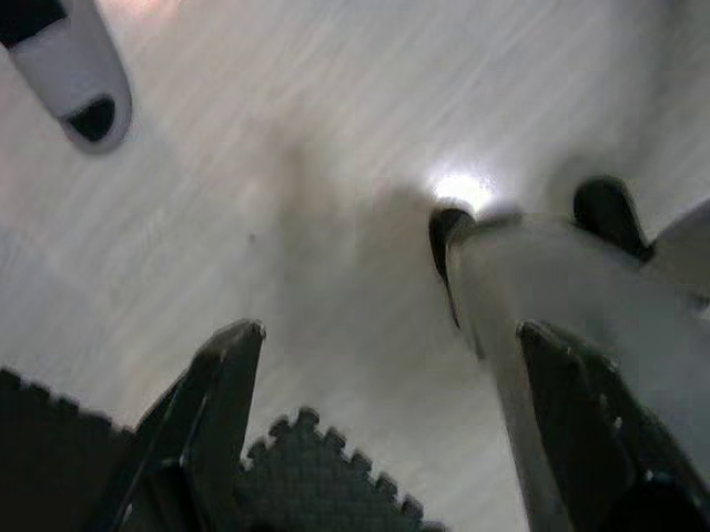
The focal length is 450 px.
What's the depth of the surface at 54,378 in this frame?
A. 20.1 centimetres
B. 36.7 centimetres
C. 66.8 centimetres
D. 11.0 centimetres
C.
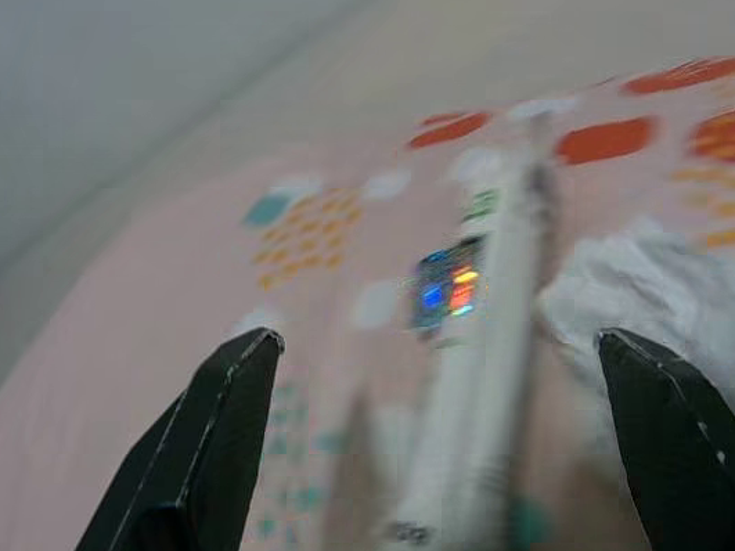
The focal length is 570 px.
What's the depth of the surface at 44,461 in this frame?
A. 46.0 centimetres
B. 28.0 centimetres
B.
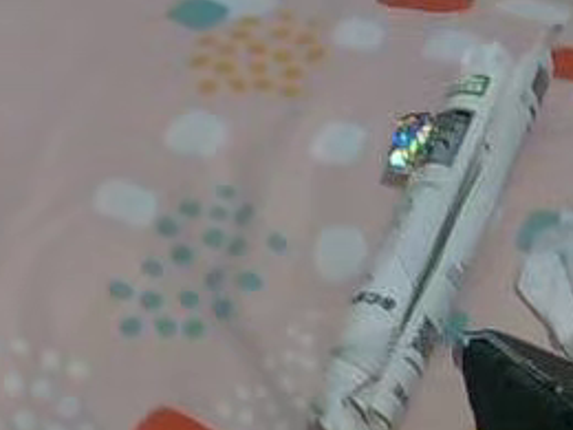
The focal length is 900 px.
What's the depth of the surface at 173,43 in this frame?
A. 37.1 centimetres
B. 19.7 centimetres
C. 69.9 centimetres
A.
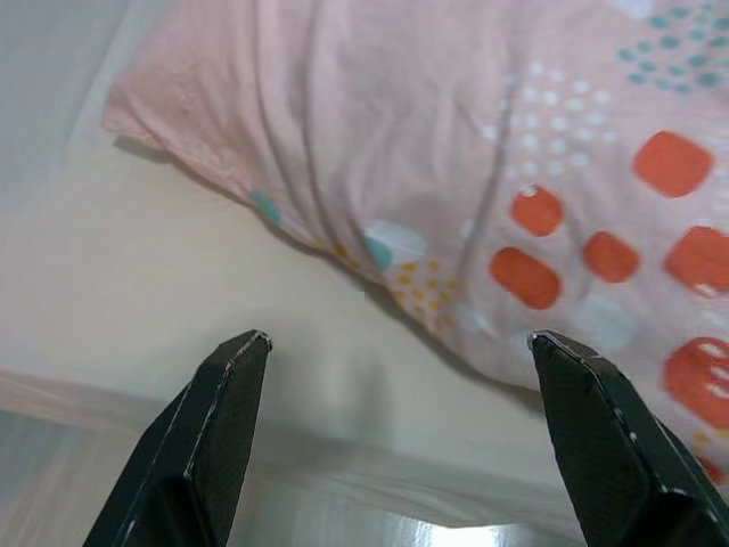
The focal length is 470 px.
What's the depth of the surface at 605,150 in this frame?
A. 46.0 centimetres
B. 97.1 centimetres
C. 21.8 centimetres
C.
